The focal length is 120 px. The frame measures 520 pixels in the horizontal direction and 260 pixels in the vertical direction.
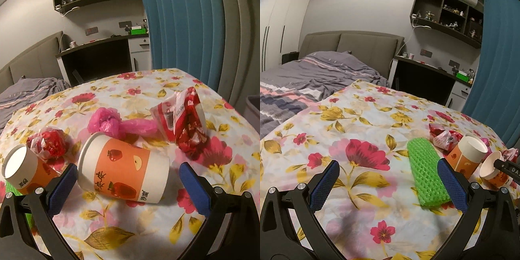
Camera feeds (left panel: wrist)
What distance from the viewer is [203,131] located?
0.464 feet

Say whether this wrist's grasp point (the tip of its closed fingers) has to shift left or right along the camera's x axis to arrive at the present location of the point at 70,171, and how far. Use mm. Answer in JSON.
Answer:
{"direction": "left", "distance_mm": 50}

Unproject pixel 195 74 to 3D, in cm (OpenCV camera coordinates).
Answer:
(35.3, -30.1, 55.1)

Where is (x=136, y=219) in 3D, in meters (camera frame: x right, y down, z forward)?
(0.008, 0.101, 0.113)

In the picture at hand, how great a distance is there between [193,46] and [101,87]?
520 mm

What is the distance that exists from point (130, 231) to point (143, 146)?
12.4 centimetres

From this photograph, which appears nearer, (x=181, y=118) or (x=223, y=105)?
(x=181, y=118)

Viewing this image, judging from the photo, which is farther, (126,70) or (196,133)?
(126,70)

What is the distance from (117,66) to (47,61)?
34.28 inches

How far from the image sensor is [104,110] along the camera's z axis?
0.593ft

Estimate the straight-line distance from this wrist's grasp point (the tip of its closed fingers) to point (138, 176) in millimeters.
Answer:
29

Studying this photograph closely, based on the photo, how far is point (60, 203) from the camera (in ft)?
0.221

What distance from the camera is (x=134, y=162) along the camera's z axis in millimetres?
106

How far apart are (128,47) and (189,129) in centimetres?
117.9

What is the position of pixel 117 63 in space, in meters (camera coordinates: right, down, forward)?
(-0.132, -0.726, 1.207)

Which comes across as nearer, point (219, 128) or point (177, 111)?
point (177, 111)

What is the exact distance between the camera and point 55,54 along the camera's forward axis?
1054mm

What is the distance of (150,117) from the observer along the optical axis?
0.779 ft

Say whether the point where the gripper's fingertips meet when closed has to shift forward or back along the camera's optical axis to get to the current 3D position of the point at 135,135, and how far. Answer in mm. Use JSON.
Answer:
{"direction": "forward", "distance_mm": 80}

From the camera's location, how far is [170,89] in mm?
313

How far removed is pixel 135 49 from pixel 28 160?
1.242m

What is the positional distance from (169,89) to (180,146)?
0.216 meters

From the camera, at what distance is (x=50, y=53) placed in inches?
40.52

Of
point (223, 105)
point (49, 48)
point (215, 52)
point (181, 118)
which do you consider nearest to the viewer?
point (181, 118)

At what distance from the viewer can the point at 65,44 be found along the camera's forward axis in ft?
3.700

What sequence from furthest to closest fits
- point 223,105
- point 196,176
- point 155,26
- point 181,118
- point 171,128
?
1. point 155,26
2. point 223,105
3. point 171,128
4. point 181,118
5. point 196,176

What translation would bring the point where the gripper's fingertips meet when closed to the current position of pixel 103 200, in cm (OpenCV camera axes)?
(-3.2, 5.0, 0.5)
